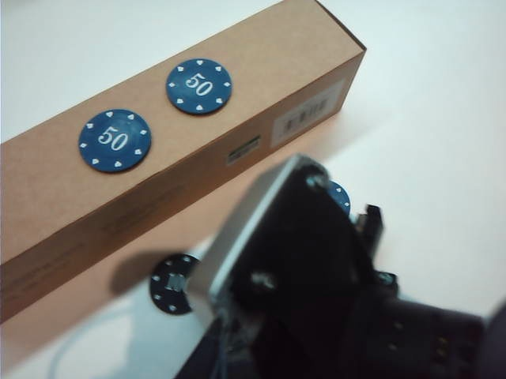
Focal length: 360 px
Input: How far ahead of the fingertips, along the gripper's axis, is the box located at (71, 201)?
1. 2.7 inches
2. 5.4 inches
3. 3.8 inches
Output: 3
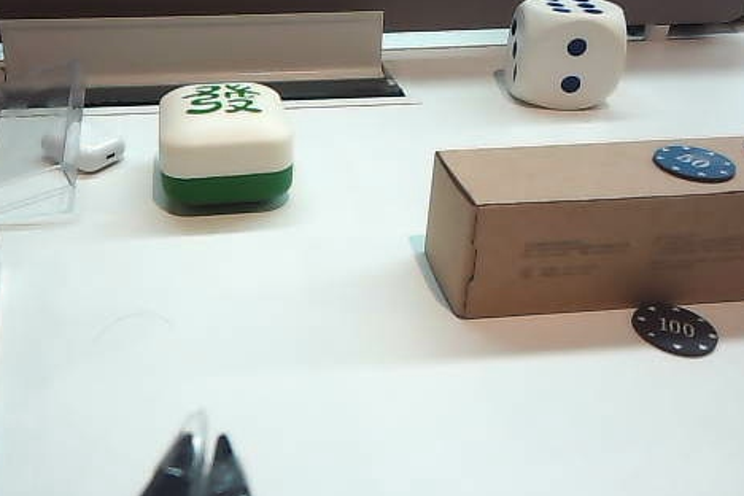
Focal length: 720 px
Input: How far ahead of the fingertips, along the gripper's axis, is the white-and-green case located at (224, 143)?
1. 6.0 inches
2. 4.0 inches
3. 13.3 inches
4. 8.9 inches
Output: 3
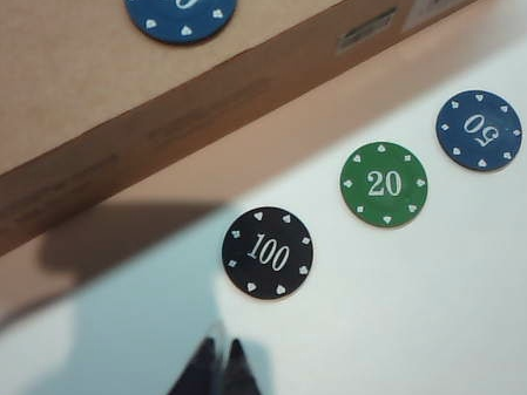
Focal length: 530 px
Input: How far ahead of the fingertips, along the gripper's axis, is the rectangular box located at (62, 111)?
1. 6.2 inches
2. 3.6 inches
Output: 2
